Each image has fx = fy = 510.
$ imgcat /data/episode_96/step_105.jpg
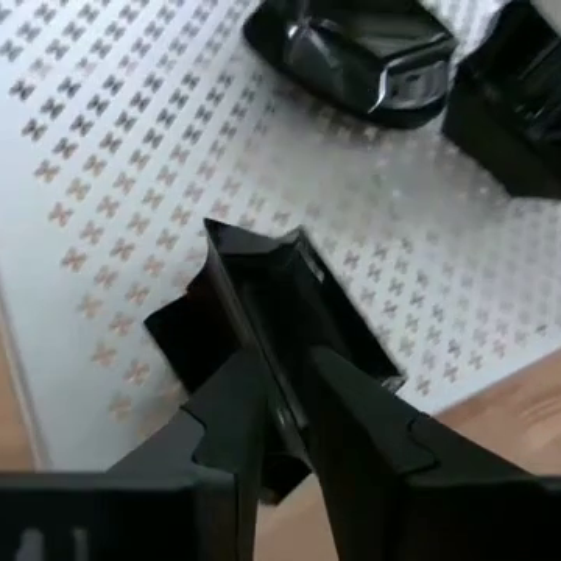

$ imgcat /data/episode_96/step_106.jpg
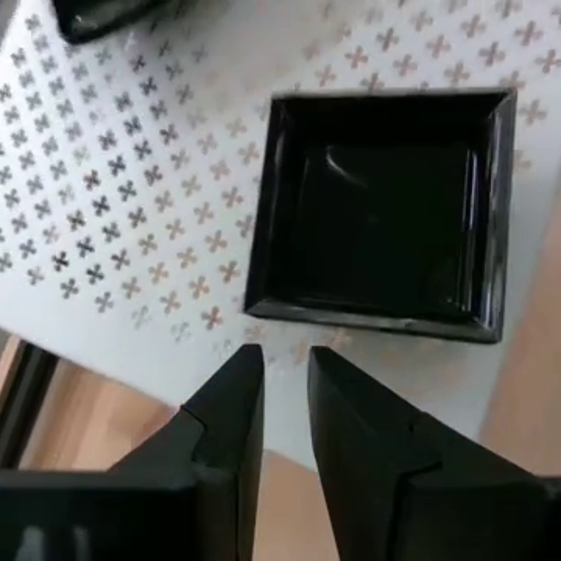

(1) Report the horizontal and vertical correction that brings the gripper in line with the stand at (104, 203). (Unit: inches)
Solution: left by 2.5in; up by 0.8in
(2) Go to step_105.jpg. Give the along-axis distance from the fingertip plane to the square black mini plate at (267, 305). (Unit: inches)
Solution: roughly 1.4in
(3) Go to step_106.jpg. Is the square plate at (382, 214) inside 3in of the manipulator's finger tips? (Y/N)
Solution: Y
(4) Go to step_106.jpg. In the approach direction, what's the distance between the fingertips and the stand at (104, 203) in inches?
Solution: roughly 3.4in
